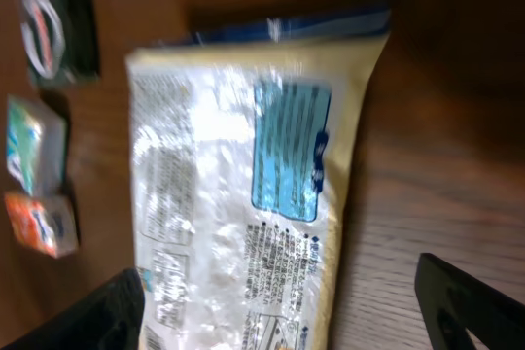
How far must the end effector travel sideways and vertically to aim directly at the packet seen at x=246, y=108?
Left 1.0 cm; up 4.1 cm
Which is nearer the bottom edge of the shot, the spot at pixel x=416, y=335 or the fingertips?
The spot at pixel x=416, y=335
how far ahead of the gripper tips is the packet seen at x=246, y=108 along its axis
About 6.2 cm
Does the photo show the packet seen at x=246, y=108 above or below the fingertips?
Above
